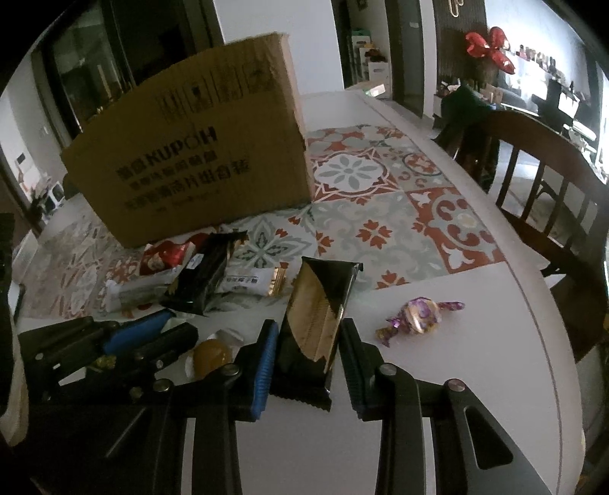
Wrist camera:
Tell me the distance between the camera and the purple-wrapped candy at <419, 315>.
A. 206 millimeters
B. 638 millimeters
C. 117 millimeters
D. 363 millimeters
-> C. 117 millimeters
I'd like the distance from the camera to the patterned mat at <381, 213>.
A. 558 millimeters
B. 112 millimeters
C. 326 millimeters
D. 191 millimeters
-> D. 191 millimeters
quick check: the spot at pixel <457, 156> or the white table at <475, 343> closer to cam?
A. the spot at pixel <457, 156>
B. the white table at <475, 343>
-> B. the white table at <475, 343>
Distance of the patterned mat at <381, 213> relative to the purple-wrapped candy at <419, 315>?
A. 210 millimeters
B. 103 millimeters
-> B. 103 millimeters
